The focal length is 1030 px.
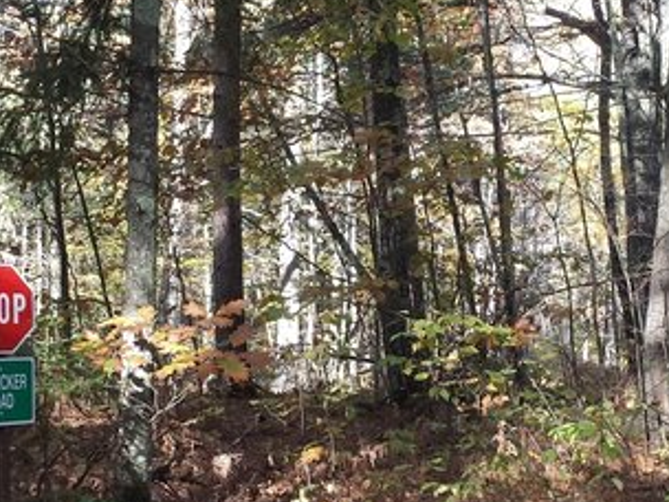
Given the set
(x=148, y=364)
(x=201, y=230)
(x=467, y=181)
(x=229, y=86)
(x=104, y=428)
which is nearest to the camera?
(x=148, y=364)

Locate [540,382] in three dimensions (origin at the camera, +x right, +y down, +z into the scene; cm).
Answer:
(238, 151, 1167)

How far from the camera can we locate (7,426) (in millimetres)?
5935

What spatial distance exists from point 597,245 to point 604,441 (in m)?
21.5

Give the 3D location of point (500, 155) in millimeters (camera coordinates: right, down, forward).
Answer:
(1842, -1050, 11337)

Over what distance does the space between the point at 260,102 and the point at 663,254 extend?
513 centimetres

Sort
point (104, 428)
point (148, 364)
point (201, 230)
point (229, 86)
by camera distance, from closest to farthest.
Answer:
point (148, 364) < point (104, 428) < point (229, 86) < point (201, 230)

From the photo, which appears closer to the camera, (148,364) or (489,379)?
(148,364)

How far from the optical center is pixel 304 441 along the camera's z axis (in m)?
11.5

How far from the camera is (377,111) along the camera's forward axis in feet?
43.1

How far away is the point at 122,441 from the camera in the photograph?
318 inches

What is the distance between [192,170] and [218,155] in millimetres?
2170

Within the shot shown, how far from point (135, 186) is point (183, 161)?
553 cm

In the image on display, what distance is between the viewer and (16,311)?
601 cm

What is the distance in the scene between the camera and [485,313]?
13213 mm

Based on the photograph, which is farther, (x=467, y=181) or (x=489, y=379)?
(x=467, y=181)

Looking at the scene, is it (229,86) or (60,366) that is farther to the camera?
(229,86)

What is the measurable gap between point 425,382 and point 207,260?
1391cm

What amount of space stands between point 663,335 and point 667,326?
0.37 feet

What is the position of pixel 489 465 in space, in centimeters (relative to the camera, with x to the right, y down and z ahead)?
(145, 201, 945)

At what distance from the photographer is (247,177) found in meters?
11.0

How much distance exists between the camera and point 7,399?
5849 mm

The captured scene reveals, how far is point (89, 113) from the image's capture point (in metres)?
11.7
